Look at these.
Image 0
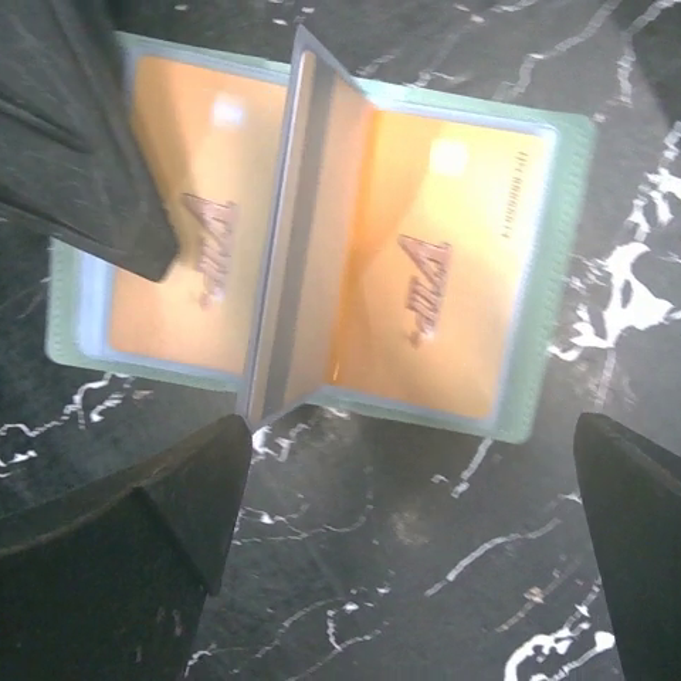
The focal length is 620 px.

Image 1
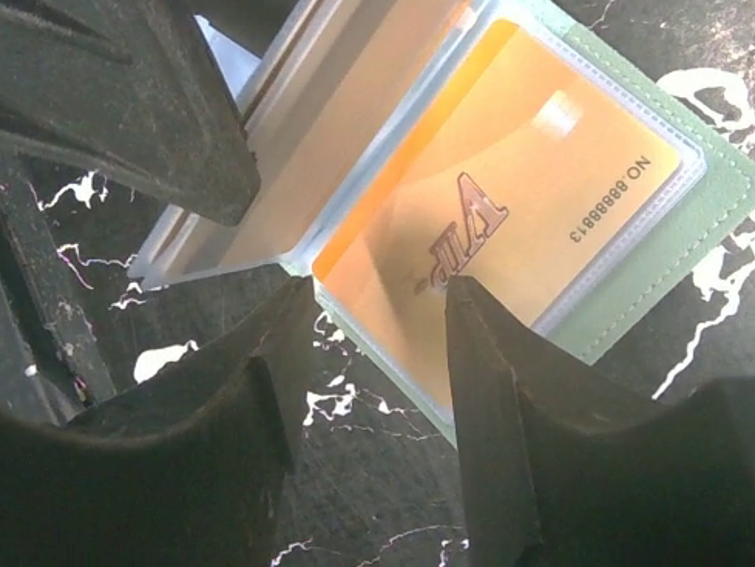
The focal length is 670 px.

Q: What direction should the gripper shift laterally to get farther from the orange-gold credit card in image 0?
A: right
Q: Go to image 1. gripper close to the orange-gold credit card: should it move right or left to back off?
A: left
